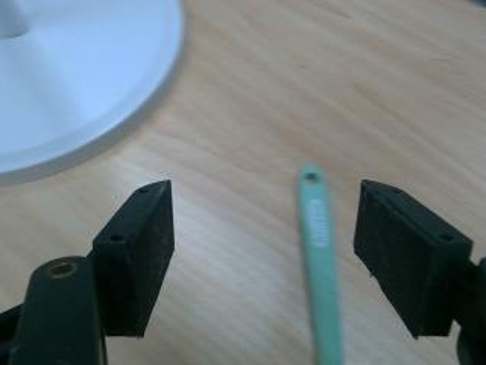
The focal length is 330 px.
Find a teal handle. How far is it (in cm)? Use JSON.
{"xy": [313, 186], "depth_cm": 17.1}
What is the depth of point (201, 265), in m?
0.15
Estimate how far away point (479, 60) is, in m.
0.22
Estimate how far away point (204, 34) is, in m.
0.22
